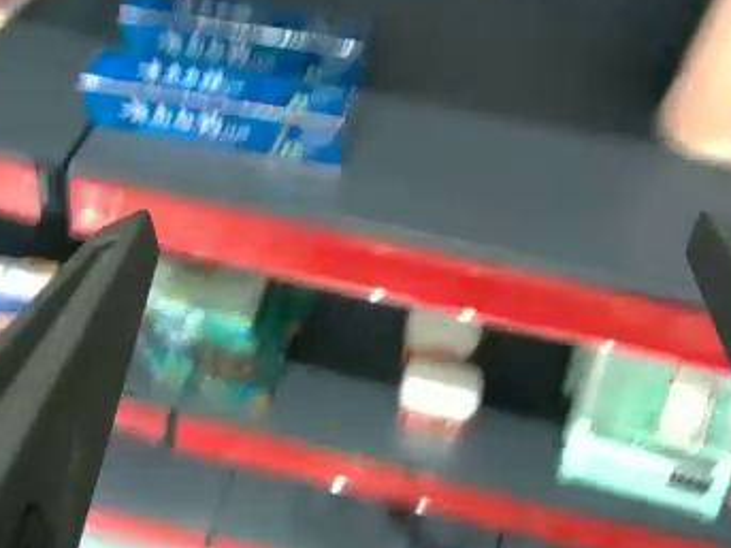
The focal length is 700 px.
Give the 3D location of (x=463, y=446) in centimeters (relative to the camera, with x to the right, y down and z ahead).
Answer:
(11.3, 19.7, 80.4)

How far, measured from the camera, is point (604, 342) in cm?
45.4

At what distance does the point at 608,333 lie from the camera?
45.1 cm

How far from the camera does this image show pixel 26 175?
1.651ft

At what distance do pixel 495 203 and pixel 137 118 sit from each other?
0.841 feet

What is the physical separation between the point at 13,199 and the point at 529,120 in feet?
1.278

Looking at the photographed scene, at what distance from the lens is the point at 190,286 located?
684 millimetres

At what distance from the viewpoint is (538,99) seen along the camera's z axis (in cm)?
54.9

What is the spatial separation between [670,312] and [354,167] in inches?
8.92

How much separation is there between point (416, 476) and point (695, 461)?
301 millimetres

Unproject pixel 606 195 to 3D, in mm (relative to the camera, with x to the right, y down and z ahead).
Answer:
(169, -55, 488)

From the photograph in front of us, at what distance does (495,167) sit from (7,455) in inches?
17.91

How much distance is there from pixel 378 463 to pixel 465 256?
0.416m

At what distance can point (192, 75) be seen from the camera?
478 millimetres

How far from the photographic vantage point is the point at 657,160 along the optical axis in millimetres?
513

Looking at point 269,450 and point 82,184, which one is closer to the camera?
point 82,184

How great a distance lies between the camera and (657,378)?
0.755 m

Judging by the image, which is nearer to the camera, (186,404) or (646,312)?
(646,312)

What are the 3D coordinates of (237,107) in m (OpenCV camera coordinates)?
(-0.084, -0.110, 0.467)

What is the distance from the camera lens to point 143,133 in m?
0.504
